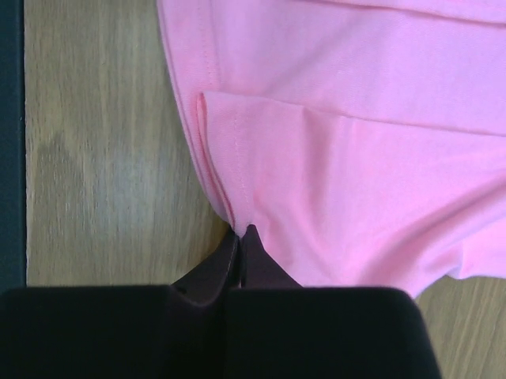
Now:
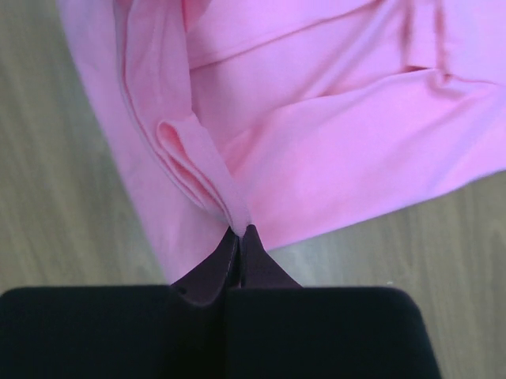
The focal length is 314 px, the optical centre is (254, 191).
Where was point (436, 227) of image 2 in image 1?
out of view
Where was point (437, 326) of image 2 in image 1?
out of view
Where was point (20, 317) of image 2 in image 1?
on the gripper
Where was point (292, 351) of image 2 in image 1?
on the gripper
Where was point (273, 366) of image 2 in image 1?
on the gripper
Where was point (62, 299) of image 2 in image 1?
on the gripper
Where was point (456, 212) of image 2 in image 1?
out of view
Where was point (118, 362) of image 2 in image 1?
on the gripper
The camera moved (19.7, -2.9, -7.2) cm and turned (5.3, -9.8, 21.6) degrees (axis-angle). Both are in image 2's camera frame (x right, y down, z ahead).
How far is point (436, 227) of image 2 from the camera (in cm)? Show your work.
Same point in image 1: out of view, so can't triangulate
Depth by eye ≈ 24.7 cm
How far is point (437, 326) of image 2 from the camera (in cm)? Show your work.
Same point in image 1: out of view, so can't triangulate
Depth by eye ≈ 25.9 cm
